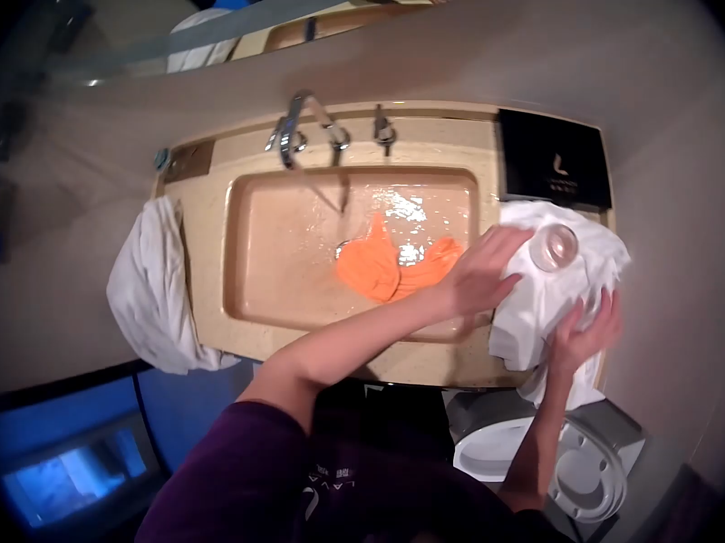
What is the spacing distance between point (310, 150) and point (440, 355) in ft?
1.67

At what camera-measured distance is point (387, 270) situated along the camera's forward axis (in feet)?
2.02

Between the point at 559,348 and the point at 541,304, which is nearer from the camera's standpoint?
the point at 559,348

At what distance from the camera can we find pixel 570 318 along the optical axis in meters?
0.35

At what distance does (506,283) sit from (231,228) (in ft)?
2.08

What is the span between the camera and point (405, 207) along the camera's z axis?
0.63 meters

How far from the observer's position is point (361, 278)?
629mm

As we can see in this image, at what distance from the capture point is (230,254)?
26.82 inches

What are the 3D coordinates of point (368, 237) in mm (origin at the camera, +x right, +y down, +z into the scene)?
(15, -79, 644)

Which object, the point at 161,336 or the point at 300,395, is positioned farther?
the point at 161,336

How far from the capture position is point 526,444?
33.4 centimetres

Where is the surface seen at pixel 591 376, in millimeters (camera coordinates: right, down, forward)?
(471, 223, 400)

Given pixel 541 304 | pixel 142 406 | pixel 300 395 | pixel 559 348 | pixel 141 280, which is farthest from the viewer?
pixel 142 406

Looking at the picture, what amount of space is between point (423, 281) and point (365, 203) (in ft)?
0.75

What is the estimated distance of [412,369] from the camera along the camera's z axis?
1.720 ft

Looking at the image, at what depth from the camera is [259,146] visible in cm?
63.5

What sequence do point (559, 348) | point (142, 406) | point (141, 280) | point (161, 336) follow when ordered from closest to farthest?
point (559, 348)
point (141, 280)
point (161, 336)
point (142, 406)

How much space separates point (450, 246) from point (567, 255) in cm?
26.1

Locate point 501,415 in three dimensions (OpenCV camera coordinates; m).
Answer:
(0.720, 0.762, 1.189)

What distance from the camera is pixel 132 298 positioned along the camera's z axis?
50.3cm

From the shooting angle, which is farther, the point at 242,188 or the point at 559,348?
the point at 242,188

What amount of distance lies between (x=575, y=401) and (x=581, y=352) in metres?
0.23

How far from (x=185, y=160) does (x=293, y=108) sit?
0.51 meters
